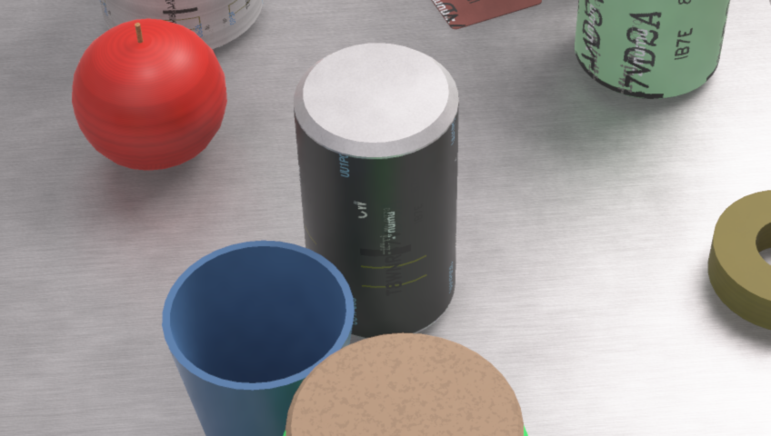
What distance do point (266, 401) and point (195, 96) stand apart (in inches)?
7.82

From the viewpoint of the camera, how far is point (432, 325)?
70.6cm

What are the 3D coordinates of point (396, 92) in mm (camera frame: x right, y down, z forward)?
(5, -50, 631)

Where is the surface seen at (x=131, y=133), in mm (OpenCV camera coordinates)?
(-117, -39, 732)

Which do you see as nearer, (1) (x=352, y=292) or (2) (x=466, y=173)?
(1) (x=352, y=292)

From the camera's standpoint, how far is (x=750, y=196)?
0.729 metres

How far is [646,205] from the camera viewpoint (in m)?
0.753

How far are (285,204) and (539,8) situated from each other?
192mm

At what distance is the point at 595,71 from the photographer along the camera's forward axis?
2.620 feet

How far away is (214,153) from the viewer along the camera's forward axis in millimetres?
782

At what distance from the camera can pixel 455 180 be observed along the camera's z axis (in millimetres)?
656

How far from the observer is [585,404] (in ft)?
2.216

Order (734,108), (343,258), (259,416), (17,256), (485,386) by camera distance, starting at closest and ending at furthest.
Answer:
1. (485,386)
2. (259,416)
3. (343,258)
4. (17,256)
5. (734,108)

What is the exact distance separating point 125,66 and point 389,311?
170 mm

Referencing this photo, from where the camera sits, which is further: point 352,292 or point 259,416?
point 352,292

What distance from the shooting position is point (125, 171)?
77.5 cm

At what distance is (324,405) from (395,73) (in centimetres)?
15.2
